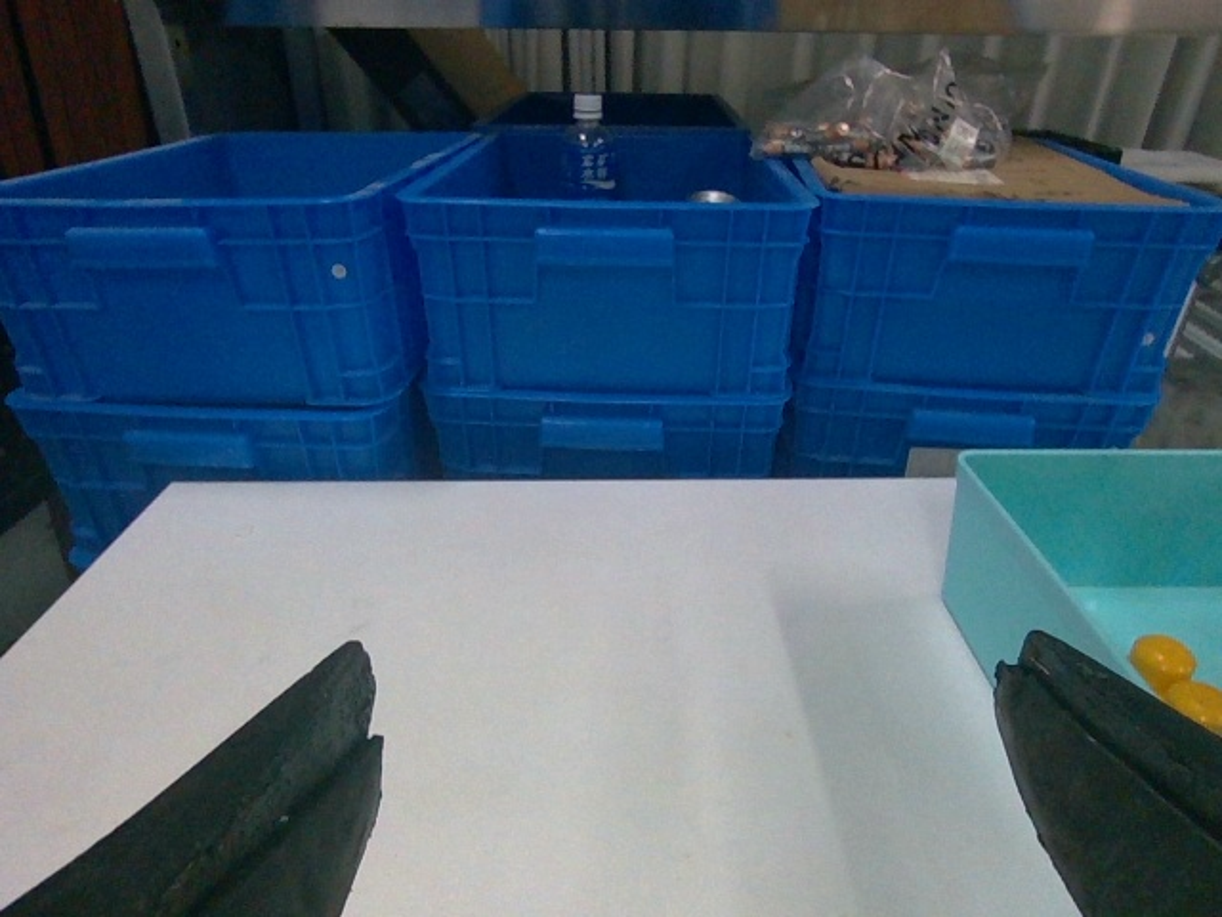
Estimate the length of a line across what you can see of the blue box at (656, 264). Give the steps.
Actual size ~ 28.5 cm
Edges: (421, 264), (795, 264)
Size in pixels = 795 - 421 = 374 px
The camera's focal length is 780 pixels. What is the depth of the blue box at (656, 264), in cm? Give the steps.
Distance from the camera = focal length * actual size / size in pixels = 780 * 28.5 / 374 = 59.4 cm
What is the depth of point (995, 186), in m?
0.722
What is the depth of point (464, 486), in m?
0.614
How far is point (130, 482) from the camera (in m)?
0.638
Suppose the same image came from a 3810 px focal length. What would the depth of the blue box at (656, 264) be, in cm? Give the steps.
Distance from the camera = focal length * actual size / size in pixels = 3810 * 28.5 / 374 = 290.3 cm
